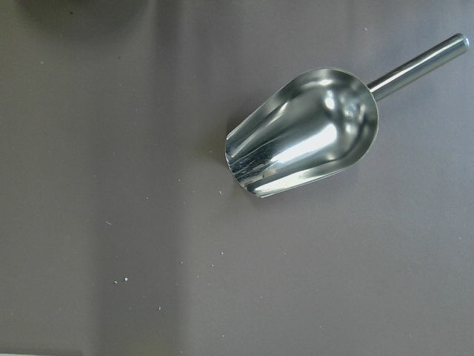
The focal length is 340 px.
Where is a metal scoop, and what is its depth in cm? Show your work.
Location: (316, 126)
Edge pixels: (320, 69), (374, 138)
Size in the image = sqrt((374 - 320)^2 + (138 - 69)^2) = 88 px
Real size: about 8.1 cm
Distance = focal length * real size / size in the image = 340 * 8.1 / 88 = 31.3 cm
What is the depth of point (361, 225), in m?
0.359
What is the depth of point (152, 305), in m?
0.354
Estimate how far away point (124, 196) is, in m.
0.350
